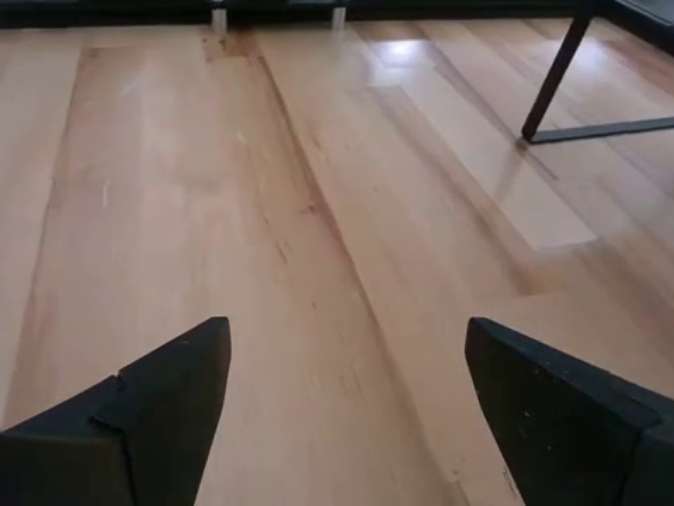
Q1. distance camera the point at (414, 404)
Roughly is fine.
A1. 168 mm.

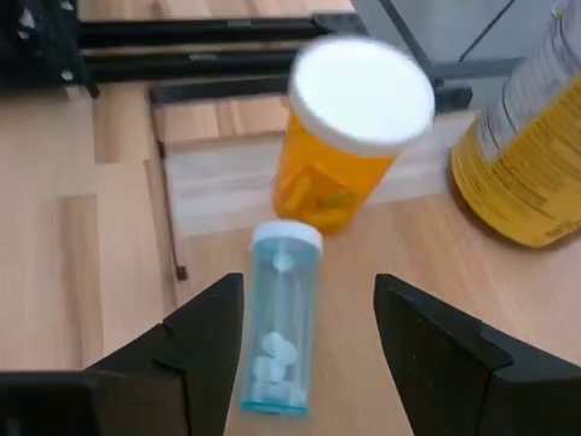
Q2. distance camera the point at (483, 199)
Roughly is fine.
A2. 172 mm.

